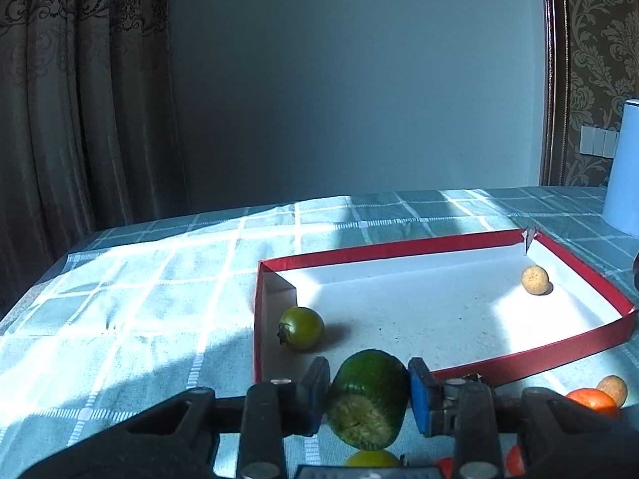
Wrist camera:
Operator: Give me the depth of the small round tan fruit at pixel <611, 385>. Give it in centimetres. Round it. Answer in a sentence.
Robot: The small round tan fruit at pixel <611, 385> appears at a camera distance of 21 centimetres.
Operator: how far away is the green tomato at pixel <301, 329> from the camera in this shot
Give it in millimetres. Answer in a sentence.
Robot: The green tomato at pixel <301, 329> has a depth from the camera of 278 millimetres.
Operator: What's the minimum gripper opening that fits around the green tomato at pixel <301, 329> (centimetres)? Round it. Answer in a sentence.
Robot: A gripper closing on the green tomato at pixel <301, 329> needs an opening of about 3 centimetres.
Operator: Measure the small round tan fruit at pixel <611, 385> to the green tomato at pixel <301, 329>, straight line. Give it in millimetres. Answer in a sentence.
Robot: The direct distance between the small round tan fruit at pixel <611, 385> and the green tomato at pixel <301, 329> works out to 233 millimetres.
